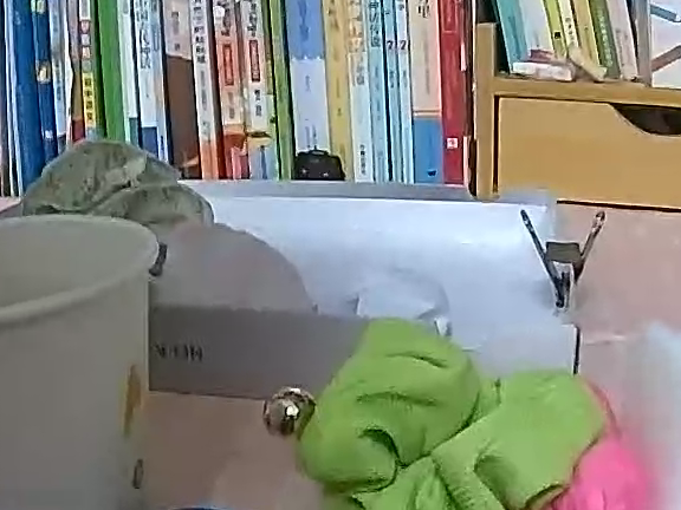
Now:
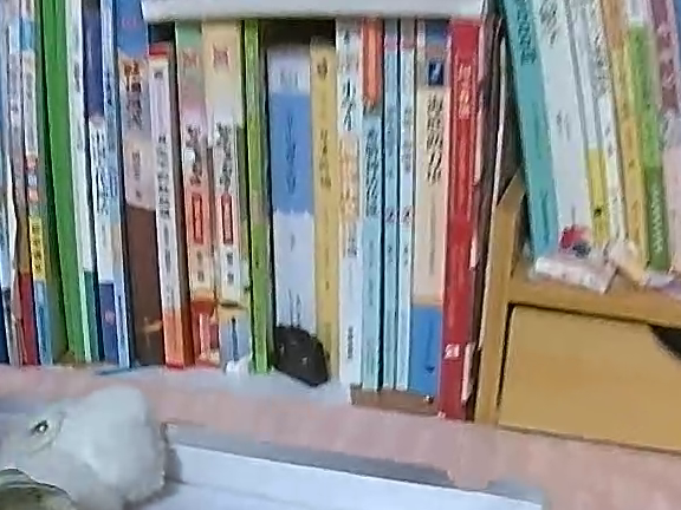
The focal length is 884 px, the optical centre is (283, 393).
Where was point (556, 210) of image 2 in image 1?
[523, 34]
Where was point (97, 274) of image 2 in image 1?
[141, 119]
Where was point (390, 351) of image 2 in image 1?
[397, 156]
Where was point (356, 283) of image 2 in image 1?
[365, 105]
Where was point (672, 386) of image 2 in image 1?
[636, 151]
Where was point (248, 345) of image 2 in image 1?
[275, 168]
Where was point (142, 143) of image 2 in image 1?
[180, 3]
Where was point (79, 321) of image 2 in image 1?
hidden
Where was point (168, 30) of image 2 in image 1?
out of view
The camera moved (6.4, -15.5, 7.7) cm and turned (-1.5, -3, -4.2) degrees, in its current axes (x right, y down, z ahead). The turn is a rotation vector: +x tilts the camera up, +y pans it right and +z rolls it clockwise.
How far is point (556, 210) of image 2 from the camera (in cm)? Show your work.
Match in image 1: (523, 34)
Lens distortion: too large to triangulate
Depth by eye ~ 48.8 cm
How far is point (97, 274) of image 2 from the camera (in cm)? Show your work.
Match in image 1: (141, 119)
Lens distortion: too large to triangulate
Depth by eye ~ 57.1 cm
